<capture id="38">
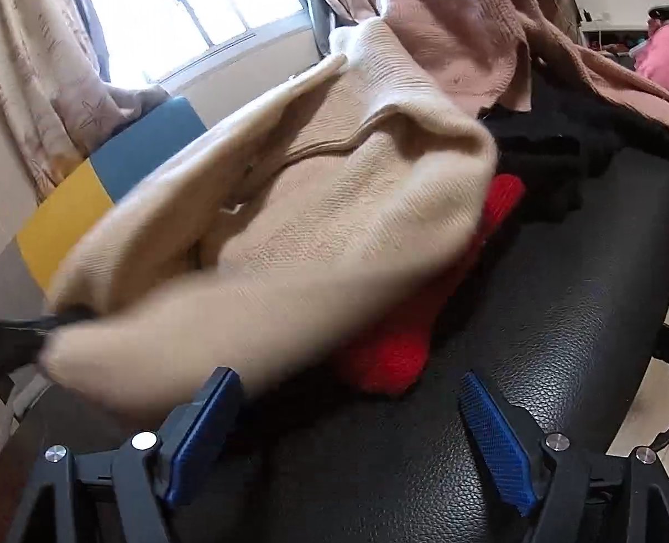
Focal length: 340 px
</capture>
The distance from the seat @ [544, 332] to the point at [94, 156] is forty-nine inches.
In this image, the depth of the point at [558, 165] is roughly eight inches.
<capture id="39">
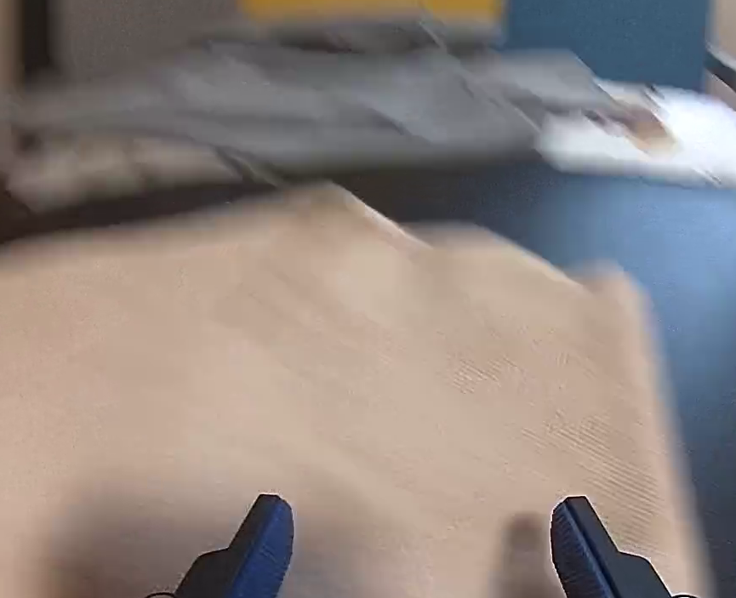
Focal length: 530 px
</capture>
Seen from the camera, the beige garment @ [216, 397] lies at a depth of six inches.
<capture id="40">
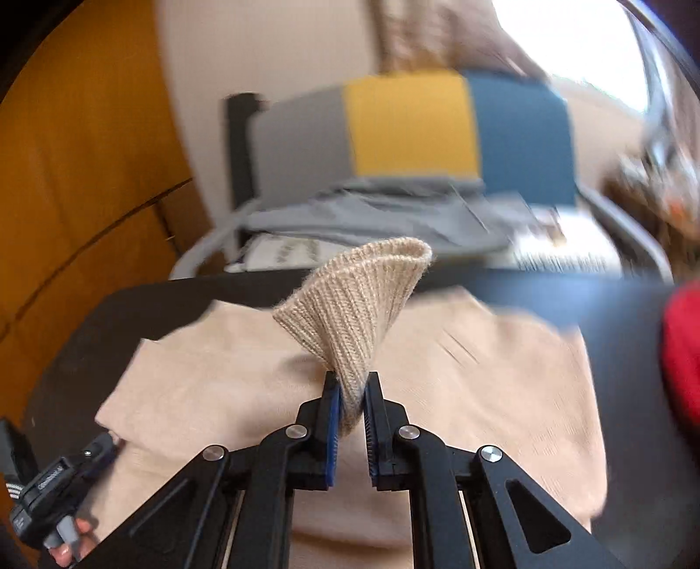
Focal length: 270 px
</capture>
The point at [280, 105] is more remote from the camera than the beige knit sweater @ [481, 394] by twenty-two inches.
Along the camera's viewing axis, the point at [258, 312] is eleven inches out.
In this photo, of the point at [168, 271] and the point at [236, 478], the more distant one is the point at [168, 271].
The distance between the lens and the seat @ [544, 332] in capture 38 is six inches.
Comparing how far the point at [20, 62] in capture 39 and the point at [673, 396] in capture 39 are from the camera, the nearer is the point at [673, 396] in capture 39.
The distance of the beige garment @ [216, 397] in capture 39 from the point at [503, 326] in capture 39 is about four inches.
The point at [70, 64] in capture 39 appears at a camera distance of thirty-one inches.
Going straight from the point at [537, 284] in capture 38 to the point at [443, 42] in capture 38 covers nine inches.
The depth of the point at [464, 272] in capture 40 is twelve inches.
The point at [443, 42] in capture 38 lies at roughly nine inches from the camera.
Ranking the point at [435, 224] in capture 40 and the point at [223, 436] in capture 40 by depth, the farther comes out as the point at [435, 224] in capture 40.
